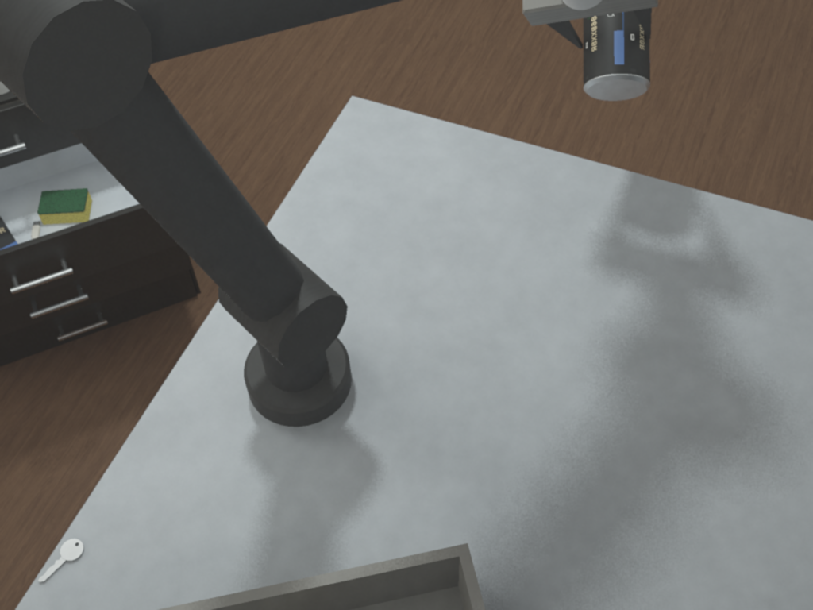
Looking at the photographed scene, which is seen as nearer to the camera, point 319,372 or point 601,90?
point 319,372

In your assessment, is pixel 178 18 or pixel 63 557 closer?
pixel 178 18

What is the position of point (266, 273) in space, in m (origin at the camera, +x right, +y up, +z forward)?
(-0.122, 0.027, 0.886)

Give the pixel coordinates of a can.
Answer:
[615,57]

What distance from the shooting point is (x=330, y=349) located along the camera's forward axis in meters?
1.094

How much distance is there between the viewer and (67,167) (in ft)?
6.477

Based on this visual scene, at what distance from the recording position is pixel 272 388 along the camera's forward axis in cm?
106.8

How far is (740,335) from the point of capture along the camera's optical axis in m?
1.130

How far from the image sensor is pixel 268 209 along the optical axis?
2440mm

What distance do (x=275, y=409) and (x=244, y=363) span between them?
7.0cm

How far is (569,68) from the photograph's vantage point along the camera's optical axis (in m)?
2.701

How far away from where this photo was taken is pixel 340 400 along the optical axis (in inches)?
42.56

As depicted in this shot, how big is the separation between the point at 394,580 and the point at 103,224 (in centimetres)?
104.2

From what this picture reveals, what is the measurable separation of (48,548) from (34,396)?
353mm

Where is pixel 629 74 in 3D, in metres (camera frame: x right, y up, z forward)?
(0.244, 0.252, 1.115)

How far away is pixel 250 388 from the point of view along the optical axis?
1070 millimetres

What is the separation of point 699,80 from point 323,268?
1.774 m
